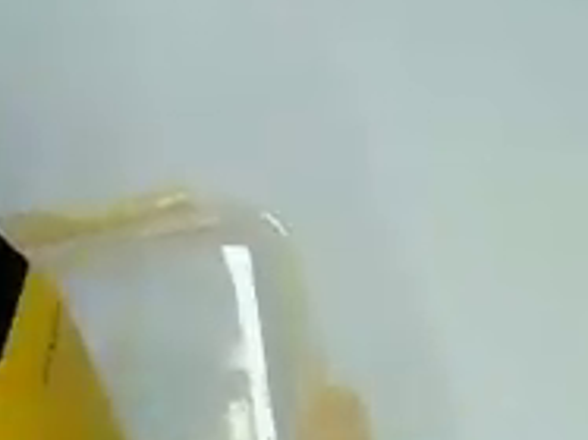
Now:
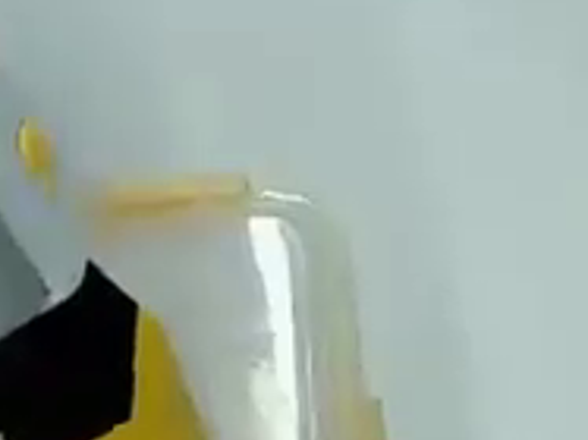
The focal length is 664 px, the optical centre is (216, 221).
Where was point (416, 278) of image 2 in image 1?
[382, 291]
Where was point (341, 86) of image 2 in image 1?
[296, 114]
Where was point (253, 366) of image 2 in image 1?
[221, 389]
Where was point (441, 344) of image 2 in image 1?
[413, 353]
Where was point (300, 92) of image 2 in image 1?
[256, 123]
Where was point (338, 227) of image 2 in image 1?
[300, 248]
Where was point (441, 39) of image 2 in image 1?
[393, 63]
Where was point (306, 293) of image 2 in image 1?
[271, 314]
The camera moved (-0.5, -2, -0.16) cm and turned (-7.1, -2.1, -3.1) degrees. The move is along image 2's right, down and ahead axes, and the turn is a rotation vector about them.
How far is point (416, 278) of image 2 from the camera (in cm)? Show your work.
In image 1: (382, 291)
Lens distortion: too large to triangulate
Estimated depth ≈ 22.5 cm
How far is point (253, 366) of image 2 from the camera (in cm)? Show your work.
In image 1: (221, 389)
Lens distortion: small
Without the rotation = (221, 389) rotated by (7.1, 2.1, 3.1) degrees = (238, 304)
Parallax in y = 304 - 366 = -62 px
Pixels from centre = 304 - 221 = 83 px
Depth = (focal length × move down - pixels from centre × move ahead) / parallax = (664 × (-2) - 83 × (-0.16)) / (-62) = (-1328 - (-13.28)) / (-62) = -1314.72 / (-62) = 21.2 cm
